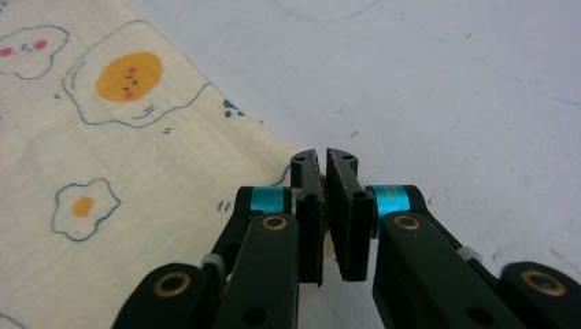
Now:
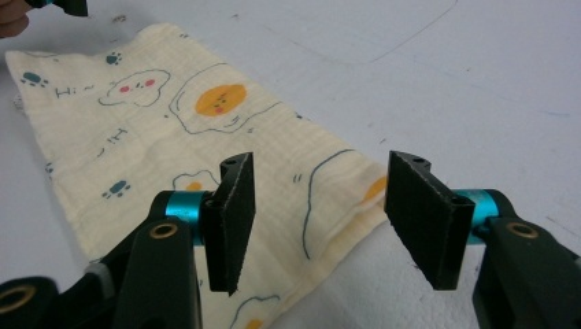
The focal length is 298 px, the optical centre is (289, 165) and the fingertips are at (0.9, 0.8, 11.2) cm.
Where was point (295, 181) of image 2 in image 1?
[220, 210]
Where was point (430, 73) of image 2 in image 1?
[421, 38]
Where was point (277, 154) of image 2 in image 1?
[199, 167]
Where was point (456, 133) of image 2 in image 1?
[448, 126]
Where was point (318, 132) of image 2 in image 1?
[257, 135]
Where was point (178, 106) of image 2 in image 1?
[75, 82]
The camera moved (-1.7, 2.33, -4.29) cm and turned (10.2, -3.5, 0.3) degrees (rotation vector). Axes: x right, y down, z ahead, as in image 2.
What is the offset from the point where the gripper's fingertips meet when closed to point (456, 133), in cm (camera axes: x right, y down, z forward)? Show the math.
Same point in image 1: (448, 126)
Lens distortion: small
With the camera's turn undone = (448, 126) rotated by (-10.2, 3.5, -0.3) degrees = (471, 178)
Parallax in y = 178 - 133 = 45 px
Pixels from centre = 178 - 165 = 13 px
Depth = (focal length * move down - pixels from centre * move ahead) / parallax = (298 * 2.33 - 13 * (-4.29)) / 45 = (694.34 - (-55.77)) / 45 = 750.11 / 45 = 16.7 cm
Right of the camera = (x - centre x) * depth / focal length = (456 - 289) * 16.7 / 298 = 9.4 cm
Down from the camera = (y - centre y) * depth / focal length = (133 - 165) * 16.7 / 298 = -1.8 cm
Offset = (right, down, depth) - fingertips = (9.4, -1.8, 16.7) - (0.9, 0.8, 11.2) = (8.5, -2.6, 5.5) cm
Between the fingers? no
